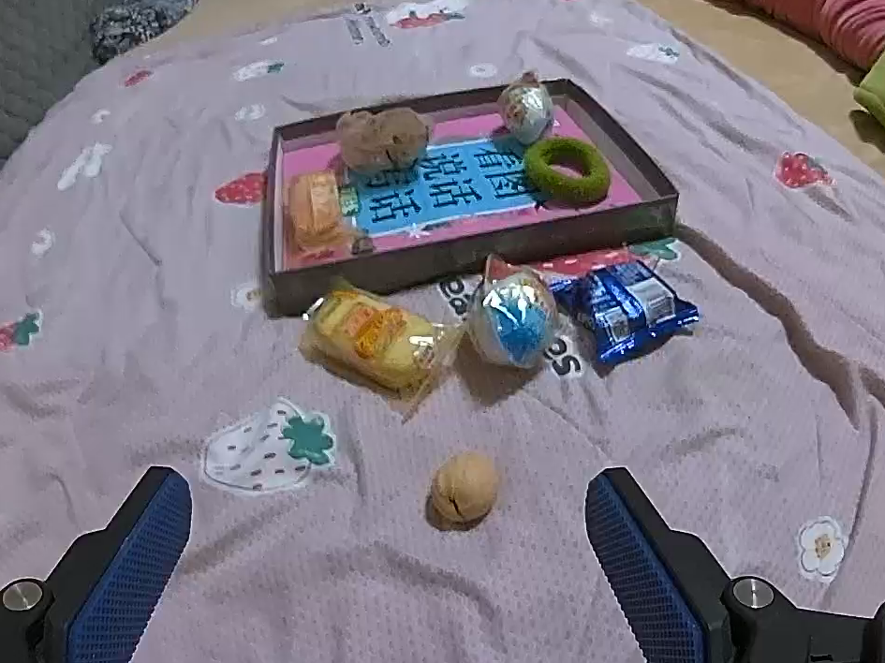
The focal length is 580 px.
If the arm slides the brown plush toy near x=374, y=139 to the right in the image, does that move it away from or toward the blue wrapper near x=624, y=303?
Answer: toward
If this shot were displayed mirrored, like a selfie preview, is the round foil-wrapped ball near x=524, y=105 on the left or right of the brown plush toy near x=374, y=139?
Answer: left
